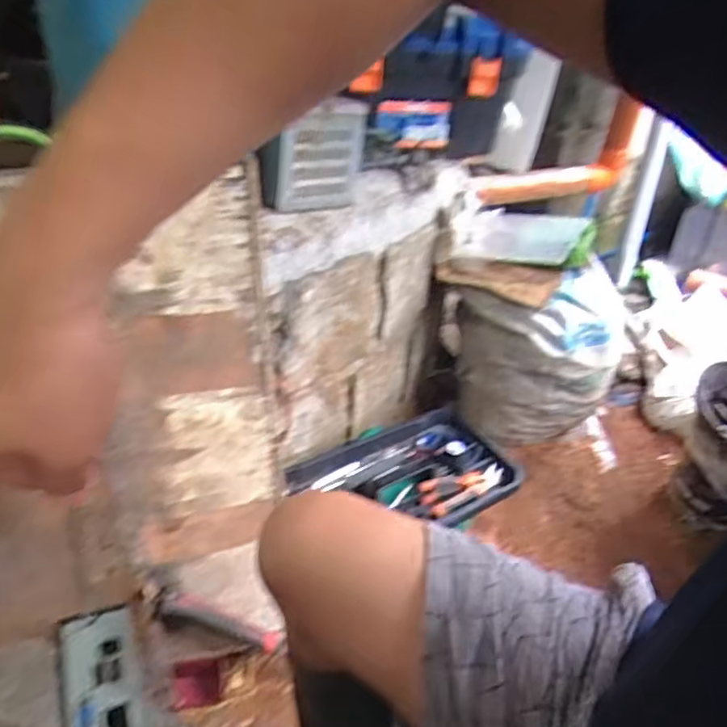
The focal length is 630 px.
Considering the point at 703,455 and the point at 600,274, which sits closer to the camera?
the point at 703,455

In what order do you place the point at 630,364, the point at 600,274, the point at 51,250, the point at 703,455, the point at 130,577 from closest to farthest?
the point at 51,250
the point at 130,577
the point at 703,455
the point at 630,364
the point at 600,274

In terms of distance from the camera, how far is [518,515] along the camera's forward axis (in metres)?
1.234

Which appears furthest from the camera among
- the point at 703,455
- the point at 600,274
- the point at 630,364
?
the point at 600,274

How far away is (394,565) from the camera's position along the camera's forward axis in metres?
0.519

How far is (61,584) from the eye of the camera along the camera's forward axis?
767 mm

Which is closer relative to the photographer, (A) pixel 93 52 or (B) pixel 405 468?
(A) pixel 93 52

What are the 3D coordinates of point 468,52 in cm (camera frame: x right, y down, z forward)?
(17.4, -51.3, 104.2)

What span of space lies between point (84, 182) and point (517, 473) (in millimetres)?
1071

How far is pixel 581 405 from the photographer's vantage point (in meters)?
1.349

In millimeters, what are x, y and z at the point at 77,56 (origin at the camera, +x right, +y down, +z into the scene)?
(-378, -406, 837)

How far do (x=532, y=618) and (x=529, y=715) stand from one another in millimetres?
66

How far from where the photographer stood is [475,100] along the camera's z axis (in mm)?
1219

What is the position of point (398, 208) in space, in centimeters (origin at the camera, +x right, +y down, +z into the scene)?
(6.0, -26.4, 107.9)

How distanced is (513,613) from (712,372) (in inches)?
37.05

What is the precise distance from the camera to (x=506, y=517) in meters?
1.231

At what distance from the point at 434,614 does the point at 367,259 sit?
0.663m

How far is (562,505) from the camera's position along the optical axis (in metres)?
1.241

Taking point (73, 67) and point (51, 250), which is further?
point (73, 67)

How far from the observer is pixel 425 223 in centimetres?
116.6

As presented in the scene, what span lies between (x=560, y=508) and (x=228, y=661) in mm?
683

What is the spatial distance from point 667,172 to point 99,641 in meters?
2.460

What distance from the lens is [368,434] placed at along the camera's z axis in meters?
1.205
